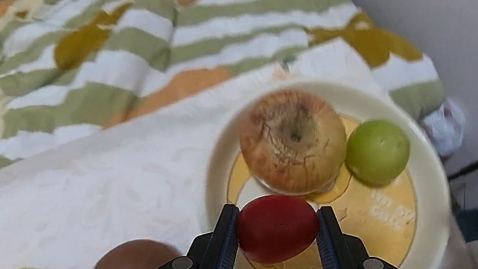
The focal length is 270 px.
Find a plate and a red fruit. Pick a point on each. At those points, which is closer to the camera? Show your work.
Plate: at (410, 241), depth ~ 20.2 cm
Red fruit: at (276, 227), depth ~ 10.4 cm
Compare the depths: 10.4 < 20.2
Closer: red fruit
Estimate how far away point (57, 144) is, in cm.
32.9
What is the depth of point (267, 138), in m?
0.167
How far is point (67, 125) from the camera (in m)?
0.333
